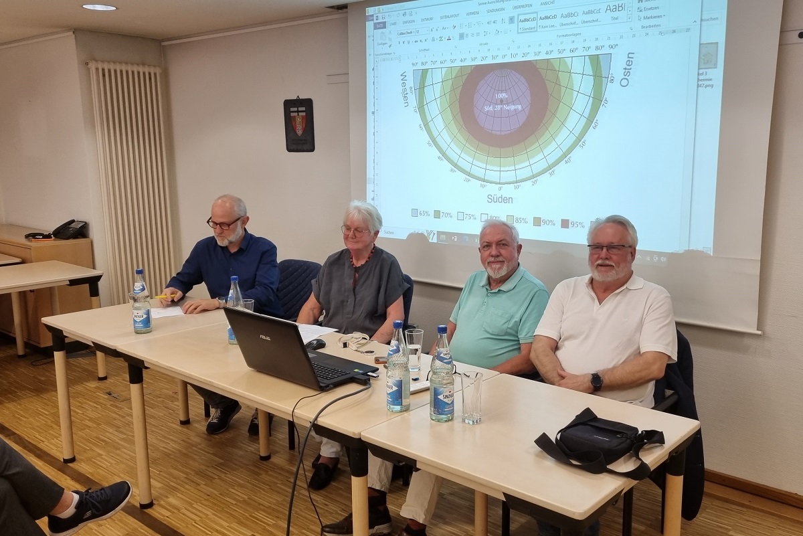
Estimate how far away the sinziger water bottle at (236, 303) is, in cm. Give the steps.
Edges: (233, 275), (236, 344)
True size ≈ 29.9 cm
Size in pixels = √((236 − 233)² + (344 − 275)²) = 69 px
Focal length ≈ 660 px
Distance from the camera = focal length × true size ÷ size in pixels = 660 × 29.9 ÷ 69 = 286.0 cm
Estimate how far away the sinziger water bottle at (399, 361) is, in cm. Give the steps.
Edges: (398, 320), (398, 412)
True size ≈ 27.2 cm
Size in pixels = 412 − 320 = 92 px
Distance from the camera = focal length × true size ÷ size in pixels = 660 × 27.2 ÷ 92 = 195.1 cm
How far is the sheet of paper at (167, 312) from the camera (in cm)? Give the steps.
Edges: (151, 313), (182, 310)
True size ≈ 15.3 cm
Size in pixels = √((182 − 151)² + (313 − 310)²) = 31 px
Distance from the camera = focal length × true size ÷ size in pixels = 660 × 15.3 ÷ 31 = 325.7 cm
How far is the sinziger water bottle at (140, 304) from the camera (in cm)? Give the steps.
Edges: (137, 268), (144, 333)
True size ≈ 28.4 cm
Size in pixels = √((144 − 137)² + (333 − 268)²) = 65 px
Distance from the camera = focal length × true size ÷ size in pixels = 660 × 28.4 ÷ 65 = 288.4 cm
